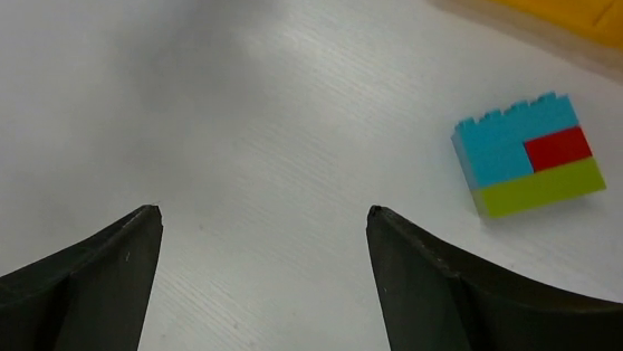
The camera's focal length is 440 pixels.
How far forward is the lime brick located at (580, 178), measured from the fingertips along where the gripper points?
Roughly 7.0 centimetres ahead of the tips.
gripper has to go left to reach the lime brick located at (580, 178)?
No
